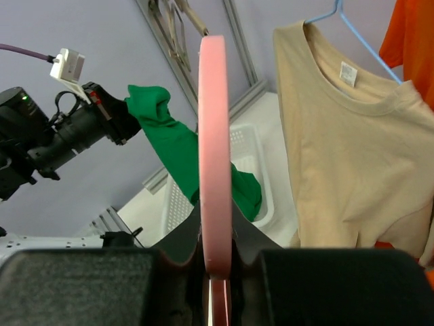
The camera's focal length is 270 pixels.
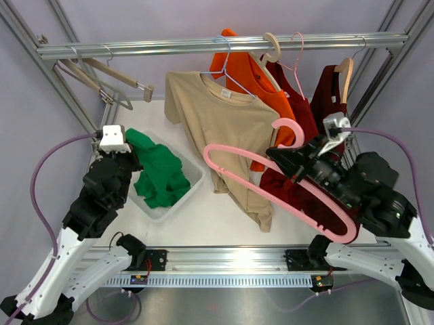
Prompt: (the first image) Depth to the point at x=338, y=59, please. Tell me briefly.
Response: 388 millimeters or so.

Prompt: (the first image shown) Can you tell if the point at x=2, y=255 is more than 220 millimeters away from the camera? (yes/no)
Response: yes

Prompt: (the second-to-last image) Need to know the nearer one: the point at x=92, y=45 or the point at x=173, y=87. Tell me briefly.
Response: The point at x=92, y=45 is closest.

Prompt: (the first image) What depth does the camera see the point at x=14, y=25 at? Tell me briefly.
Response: 559 millimeters or so.

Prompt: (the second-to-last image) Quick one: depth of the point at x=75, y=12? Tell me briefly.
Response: Somewhere near 609 millimeters.

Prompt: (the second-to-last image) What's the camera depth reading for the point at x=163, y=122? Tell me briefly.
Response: 443 millimeters.

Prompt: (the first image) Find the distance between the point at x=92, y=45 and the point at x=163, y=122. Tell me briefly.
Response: 383 millimeters

